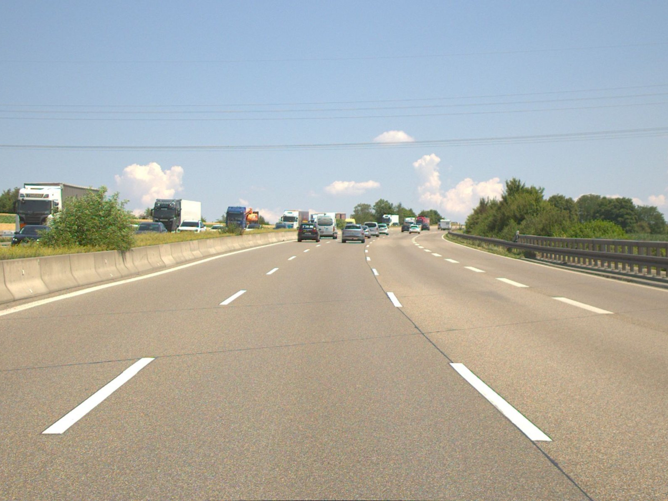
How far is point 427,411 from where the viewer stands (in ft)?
39.5

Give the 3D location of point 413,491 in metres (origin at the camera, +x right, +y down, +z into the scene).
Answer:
(0.46, 1.40, 8.37)

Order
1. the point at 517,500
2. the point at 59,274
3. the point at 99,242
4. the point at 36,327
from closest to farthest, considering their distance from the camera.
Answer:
1. the point at 517,500
2. the point at 36,327
3. the point at 59,274
4. the point at 99,242

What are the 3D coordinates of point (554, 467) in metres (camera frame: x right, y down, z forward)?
(1.43, 1.40, 9.33)

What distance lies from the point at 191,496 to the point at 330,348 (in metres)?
10.3

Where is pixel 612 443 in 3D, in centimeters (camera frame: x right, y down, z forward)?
(202, 139, 1038)

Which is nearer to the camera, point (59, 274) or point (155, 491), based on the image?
point (155, 491)

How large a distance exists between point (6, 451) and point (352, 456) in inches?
92.9

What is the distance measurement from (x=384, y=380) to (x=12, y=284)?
14935 mm

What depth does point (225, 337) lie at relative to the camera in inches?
789

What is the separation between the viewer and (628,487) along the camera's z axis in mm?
8587

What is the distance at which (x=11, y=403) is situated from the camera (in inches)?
484

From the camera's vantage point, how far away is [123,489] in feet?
27.3

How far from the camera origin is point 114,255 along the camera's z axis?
40.0 m

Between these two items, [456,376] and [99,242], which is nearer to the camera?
[456,376]

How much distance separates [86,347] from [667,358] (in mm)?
7187

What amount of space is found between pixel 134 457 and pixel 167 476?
720 mm

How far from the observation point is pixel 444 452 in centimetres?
984

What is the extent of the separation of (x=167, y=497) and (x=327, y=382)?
616 centimetres

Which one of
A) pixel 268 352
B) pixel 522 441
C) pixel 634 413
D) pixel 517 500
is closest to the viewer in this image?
pixel 517 500

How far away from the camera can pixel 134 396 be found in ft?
42.2

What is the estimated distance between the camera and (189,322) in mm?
22941

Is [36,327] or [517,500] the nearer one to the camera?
[517,500]
